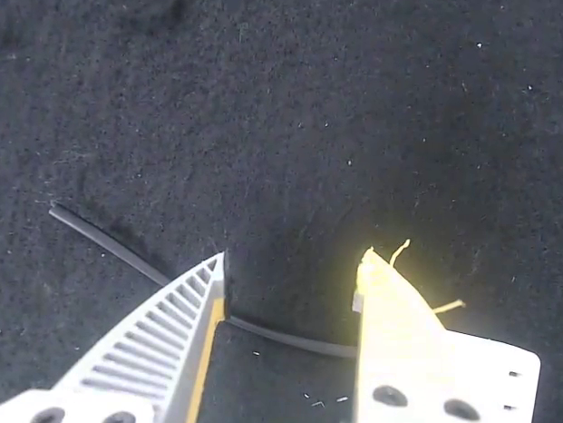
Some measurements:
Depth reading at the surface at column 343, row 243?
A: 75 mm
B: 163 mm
B
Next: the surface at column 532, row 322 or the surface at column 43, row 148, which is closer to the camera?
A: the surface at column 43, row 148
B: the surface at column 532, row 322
A
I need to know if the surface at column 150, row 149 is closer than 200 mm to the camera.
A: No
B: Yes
B
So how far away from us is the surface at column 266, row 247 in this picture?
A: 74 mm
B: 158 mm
B
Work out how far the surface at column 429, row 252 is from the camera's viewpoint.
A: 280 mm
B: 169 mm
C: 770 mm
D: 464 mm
B
